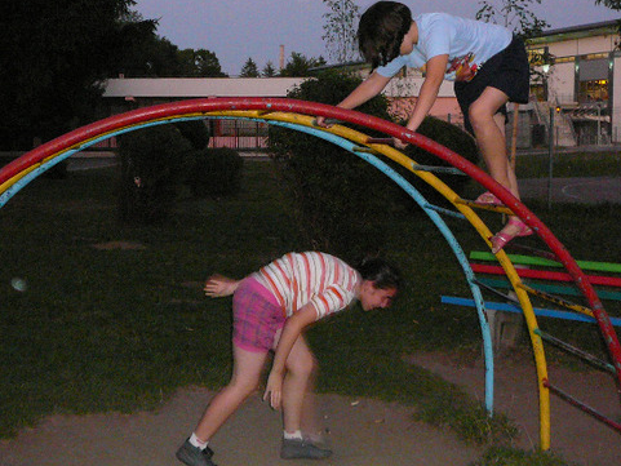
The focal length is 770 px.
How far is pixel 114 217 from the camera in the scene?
15.2 metres

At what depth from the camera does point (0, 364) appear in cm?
576

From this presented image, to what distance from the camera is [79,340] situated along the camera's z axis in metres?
6.53

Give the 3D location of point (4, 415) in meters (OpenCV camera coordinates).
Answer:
(-1.86, 1.11, 4.69)

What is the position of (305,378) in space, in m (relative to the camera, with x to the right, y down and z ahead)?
(-0.03, 0.78, 4.19)

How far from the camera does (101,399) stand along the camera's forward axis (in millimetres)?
5079

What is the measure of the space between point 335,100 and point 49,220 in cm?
775

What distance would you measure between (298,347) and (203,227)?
31.9 ft

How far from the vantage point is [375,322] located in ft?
24.3

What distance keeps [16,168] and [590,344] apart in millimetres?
5181

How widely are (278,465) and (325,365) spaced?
5.85ft

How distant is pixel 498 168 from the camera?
4064 mm

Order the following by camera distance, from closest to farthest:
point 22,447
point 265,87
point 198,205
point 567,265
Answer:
point 567,265 < point 22,447 < point 198,205 < point 265,87

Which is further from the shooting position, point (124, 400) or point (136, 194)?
point (136, 194)

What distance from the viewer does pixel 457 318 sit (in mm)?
7607

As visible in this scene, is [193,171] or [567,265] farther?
[193,171]

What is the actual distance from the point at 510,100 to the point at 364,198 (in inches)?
208

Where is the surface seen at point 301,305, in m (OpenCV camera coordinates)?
(-0.05, 0.36, 3.88)

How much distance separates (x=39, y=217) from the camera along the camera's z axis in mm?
15201

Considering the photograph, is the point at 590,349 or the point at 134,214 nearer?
the point at 590,349

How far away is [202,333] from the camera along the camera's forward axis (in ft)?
22.6

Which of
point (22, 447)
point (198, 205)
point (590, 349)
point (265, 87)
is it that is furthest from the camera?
point (265, 87)

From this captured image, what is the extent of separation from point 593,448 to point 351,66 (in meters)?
19.9
